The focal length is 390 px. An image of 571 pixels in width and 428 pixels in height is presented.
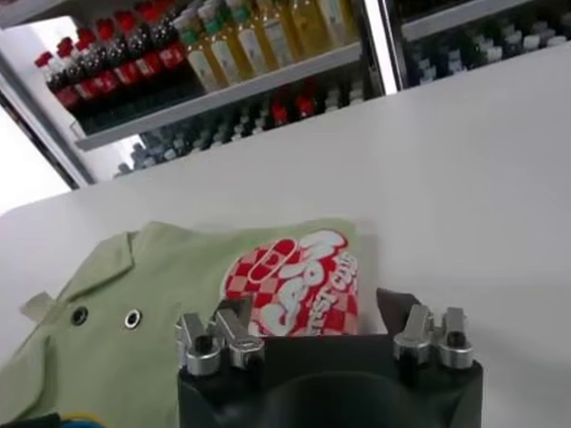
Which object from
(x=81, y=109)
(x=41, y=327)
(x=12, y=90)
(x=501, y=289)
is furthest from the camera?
(x=12, y=90)

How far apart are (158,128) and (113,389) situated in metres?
1.320

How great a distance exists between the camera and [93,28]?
1.328 metres

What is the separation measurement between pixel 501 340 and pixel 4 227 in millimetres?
703

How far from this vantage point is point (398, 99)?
0.451m

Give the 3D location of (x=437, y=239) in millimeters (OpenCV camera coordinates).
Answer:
(109, 18, 269)

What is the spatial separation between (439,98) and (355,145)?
111 millimetres

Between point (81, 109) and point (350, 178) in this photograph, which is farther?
point (81, 109)

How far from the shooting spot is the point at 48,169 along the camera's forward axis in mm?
2213

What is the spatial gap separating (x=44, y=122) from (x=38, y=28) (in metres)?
0.471

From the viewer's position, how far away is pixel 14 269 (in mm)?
496

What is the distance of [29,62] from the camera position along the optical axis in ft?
5.972

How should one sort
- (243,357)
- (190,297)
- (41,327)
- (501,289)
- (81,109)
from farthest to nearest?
(81,109), (41,327), (190,297), (501,289), (243,357)

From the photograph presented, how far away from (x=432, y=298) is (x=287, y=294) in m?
0.090

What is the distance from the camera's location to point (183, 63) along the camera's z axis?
1.039 m

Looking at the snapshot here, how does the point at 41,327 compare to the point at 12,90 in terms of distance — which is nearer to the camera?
the point at 41,327

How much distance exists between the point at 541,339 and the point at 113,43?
1.150 metres

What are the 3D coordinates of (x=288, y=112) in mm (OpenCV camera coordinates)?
(12, -291, 1110)

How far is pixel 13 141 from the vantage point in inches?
83.52

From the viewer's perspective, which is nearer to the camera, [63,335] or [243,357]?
[243,357]

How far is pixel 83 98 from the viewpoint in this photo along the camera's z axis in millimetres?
1144

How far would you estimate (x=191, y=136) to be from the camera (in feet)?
4.302

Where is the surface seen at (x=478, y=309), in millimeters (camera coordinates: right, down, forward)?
(113, 56, 217)
